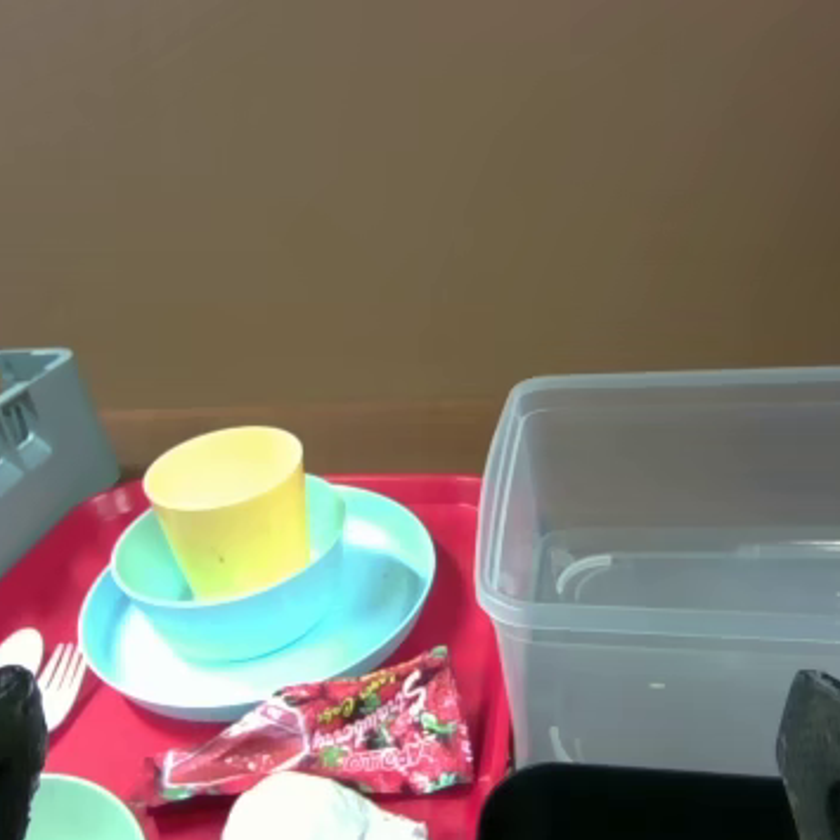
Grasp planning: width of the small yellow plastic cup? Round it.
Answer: 7 centimeters
